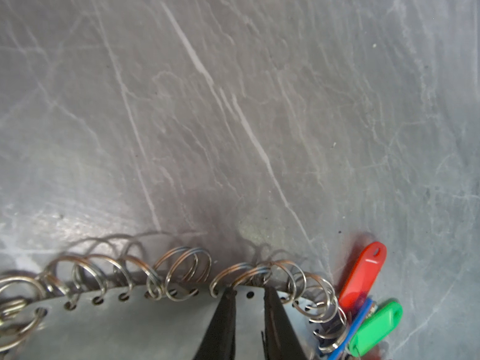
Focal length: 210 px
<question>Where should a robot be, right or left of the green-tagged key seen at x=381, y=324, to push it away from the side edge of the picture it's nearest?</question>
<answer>Right</answer>
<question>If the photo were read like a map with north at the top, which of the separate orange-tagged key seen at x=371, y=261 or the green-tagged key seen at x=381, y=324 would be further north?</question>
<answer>The separate orange-tagged key</answer>
